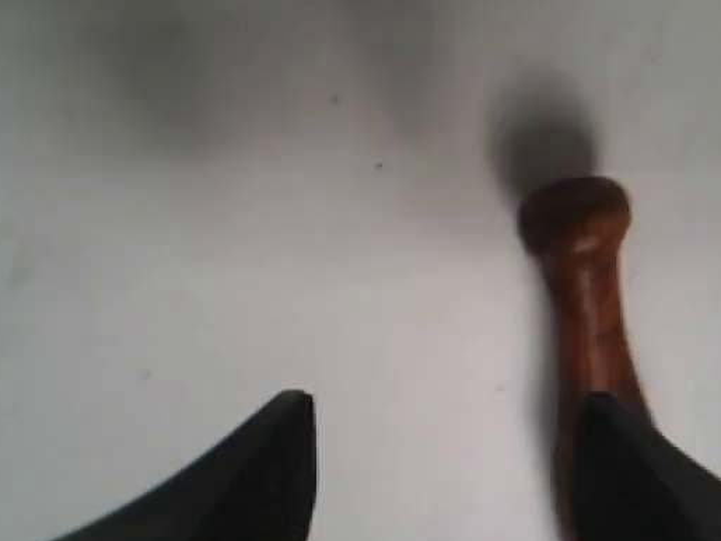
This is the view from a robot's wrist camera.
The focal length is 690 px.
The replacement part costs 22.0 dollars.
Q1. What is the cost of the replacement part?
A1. 22.0 dollars

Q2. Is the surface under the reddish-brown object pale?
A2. yes, it is pale

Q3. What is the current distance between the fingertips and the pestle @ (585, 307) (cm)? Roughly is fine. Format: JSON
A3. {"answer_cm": 6}

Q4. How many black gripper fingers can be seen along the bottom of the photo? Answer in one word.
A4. two

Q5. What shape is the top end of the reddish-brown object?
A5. a rounded knob

